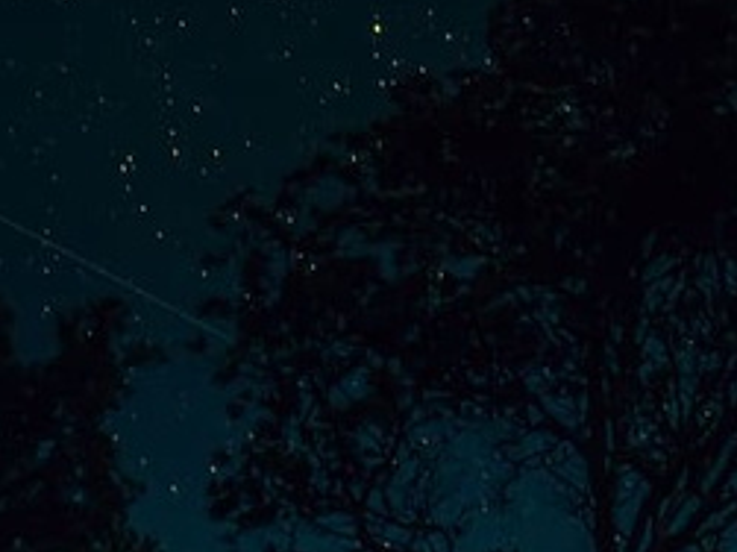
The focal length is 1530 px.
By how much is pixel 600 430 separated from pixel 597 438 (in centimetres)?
9

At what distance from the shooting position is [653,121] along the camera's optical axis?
13698 mm

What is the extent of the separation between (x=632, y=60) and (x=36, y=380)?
14611 millimetres

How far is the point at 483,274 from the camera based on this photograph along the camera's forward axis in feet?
46.4

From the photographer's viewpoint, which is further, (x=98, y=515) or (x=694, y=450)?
(x=98, y=515)

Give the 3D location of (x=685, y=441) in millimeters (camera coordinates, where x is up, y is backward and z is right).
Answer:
(-1558, -14316, 2971)

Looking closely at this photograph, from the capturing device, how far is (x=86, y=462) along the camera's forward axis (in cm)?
2590

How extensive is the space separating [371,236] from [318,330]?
1079 millimetres

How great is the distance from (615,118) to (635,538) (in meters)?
3.87

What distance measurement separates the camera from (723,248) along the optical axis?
13.9 meters

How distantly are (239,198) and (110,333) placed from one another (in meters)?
11.3

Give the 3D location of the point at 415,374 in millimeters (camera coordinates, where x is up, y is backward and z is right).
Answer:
(-938, -14935, 467)

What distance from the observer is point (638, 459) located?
1439 cm

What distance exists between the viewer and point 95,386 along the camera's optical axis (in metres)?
25.7

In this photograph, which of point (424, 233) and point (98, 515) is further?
point (98, 515)

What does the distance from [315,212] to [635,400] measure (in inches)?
141

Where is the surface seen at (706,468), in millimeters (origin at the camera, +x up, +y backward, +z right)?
(-1806, -14319, 3164)

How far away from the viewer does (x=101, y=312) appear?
26.2m

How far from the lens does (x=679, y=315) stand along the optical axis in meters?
14.3

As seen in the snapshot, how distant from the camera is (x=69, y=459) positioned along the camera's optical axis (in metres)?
25.9
